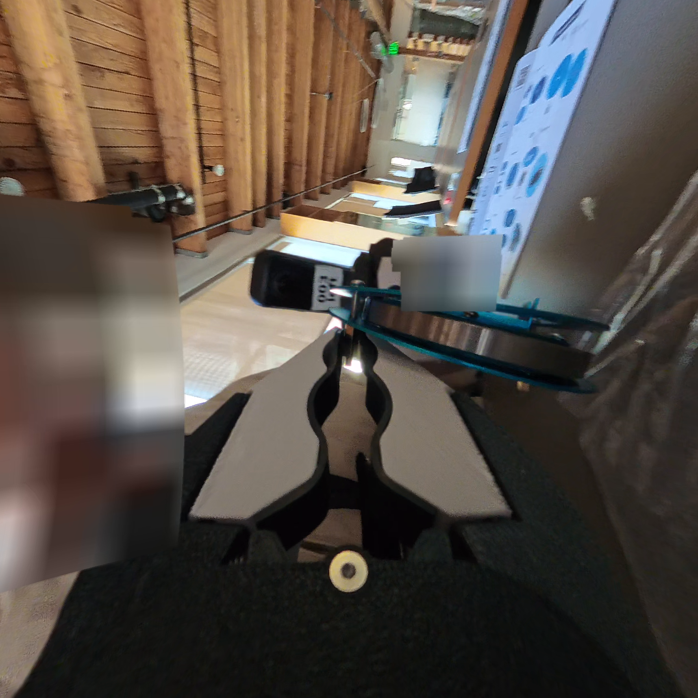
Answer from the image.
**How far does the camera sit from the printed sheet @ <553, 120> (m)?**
I'd estimate 0.328 metres.

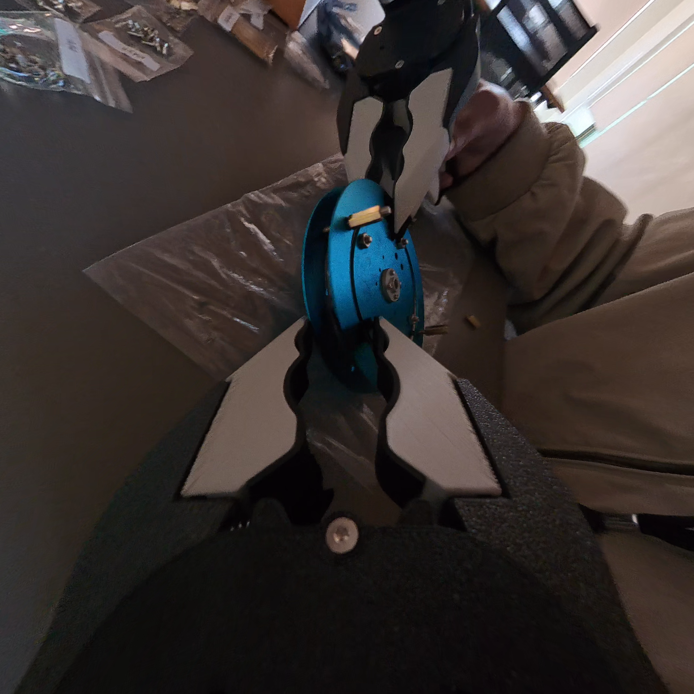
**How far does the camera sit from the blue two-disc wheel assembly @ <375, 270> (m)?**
I'd estimate 0.161 metres.

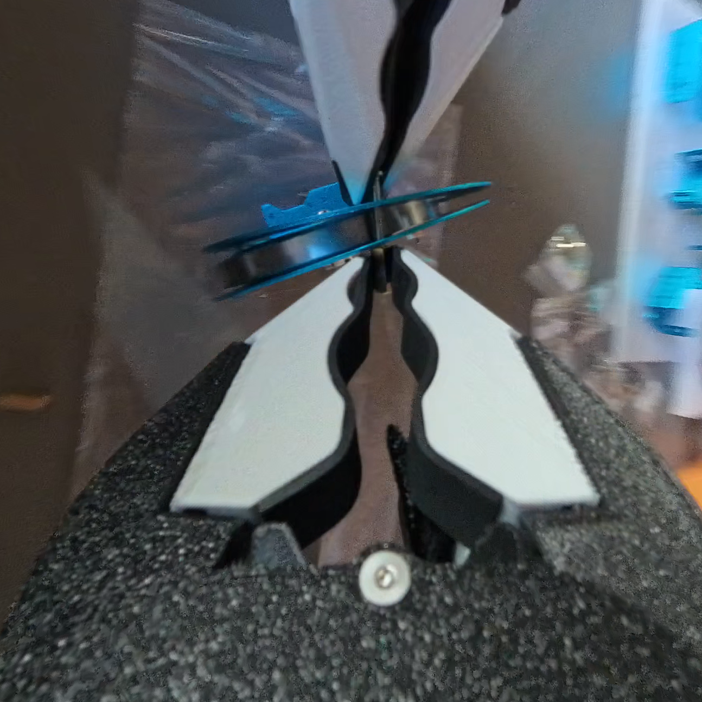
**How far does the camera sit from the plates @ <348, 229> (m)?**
I'd estimate 0.128 metres.

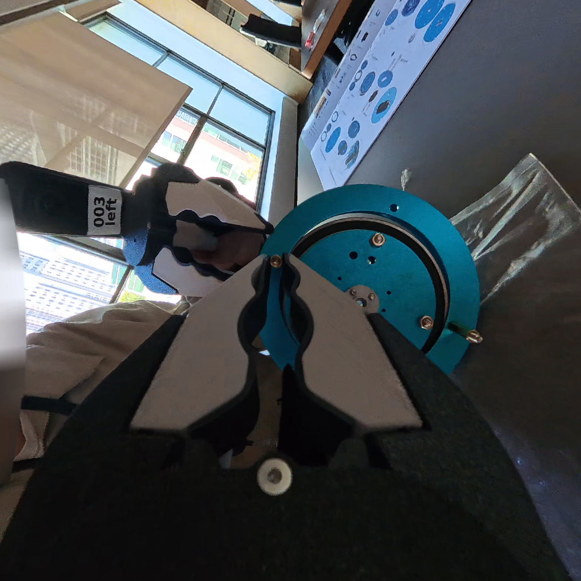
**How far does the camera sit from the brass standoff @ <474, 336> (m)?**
I'd estimate 0.148 metres.

